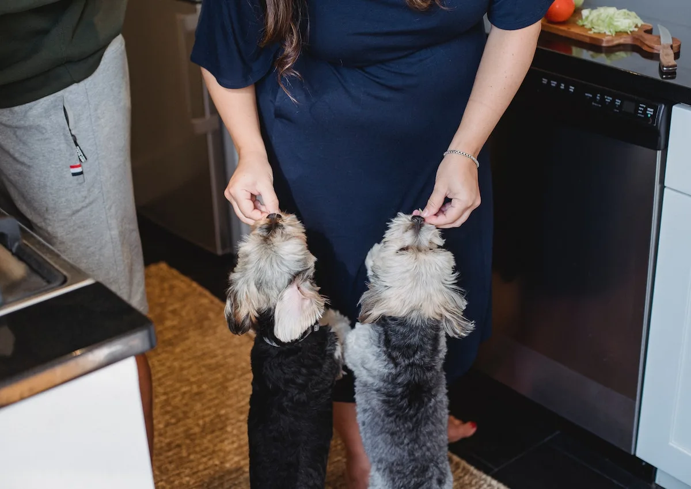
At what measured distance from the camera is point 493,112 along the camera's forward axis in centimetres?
138

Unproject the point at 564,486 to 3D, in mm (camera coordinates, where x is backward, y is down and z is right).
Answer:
(-1957, 608, 549)

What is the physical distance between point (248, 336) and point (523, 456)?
0.95 meters

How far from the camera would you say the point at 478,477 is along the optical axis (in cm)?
196

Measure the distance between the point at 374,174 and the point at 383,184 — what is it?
0.09ft

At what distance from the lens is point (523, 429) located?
2.15 m

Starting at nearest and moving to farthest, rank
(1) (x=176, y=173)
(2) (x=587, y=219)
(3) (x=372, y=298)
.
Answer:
1. (3) (x=372, y=298)
2. (2) (x=587, y=219)
3. (1) (x=176, y=173)

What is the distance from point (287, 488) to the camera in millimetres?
1439

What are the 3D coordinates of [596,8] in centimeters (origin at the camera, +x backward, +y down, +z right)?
(-200, -61, 65)

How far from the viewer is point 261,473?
145 centimetres

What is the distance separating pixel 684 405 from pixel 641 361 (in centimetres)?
13

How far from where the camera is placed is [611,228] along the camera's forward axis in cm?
175

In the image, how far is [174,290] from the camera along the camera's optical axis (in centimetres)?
282

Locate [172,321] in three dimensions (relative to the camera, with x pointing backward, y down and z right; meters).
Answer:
(-2.64, 0.26, -0.59)

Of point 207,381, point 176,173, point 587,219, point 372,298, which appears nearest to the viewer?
point 372,298

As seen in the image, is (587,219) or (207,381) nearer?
(587,219)

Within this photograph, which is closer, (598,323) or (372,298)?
(372,298)

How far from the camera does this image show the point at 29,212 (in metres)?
1.68

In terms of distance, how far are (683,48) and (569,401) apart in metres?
0.92

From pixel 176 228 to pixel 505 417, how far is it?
1.62 m

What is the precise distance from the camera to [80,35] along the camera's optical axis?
5.19 feet

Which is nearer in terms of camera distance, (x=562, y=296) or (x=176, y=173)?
(x=562, y=296)

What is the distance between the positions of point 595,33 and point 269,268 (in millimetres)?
1007
